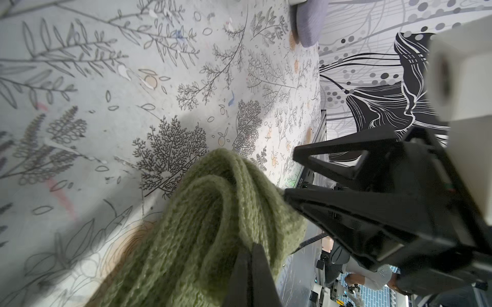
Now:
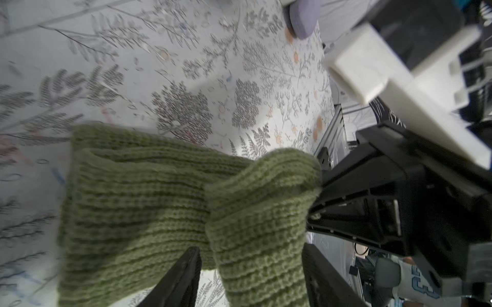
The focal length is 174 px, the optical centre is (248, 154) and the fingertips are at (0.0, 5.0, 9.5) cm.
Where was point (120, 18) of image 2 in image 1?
[80, 27]
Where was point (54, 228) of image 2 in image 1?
out of view
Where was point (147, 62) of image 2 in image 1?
[126, 95]
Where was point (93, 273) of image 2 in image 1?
out of view
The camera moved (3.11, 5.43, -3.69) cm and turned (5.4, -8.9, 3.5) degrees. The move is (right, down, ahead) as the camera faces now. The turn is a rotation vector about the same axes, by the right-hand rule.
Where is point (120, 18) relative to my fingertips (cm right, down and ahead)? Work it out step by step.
Match in image 1: (80, 27)
Lens distortion: small
Corrected for the turn = (80, 27) rotated by (-5.4, 8.9, -3.5) degrees = (127, 71)
Parallax in y = 71 - 18 = 53 px
Pixels from centre = 71 - 154 = -83 px
Depth = (focal length * move down - pixels from centre * move ahead) / parallax = (174 * 5.43 - (-83) * (-3.69)) / 53 = (944.82 - 306.27) / 53 = 638.55 / 53 = 12.0 cm
Right of the camera: about -8.9 cm
Down from the camera: about -8.8 cm
From the fingertips = (right, down, depth) - fingertips = (-8.9, -8.8, 12.0) - (0.0, 5.0, 9.5) = (-8.9, -13.8, 2.5) cm
Would the fingertips close on that exact spot? no
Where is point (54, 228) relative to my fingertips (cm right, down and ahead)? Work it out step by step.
Match in image 1: out of view, so can't triangulate
Depth: about 10.5 cm
Right of the camera: about -11.8 cm
Down from the camera: about 4.2 cm
From the fingertips = (right, down, depth) - fingertips = (-11.8, 4.2, 10.5) - (0.0, 5.0, 9.5) = (-11.8, -0.8, 1.0) cm
Would the fingertips close on that exact spot? no
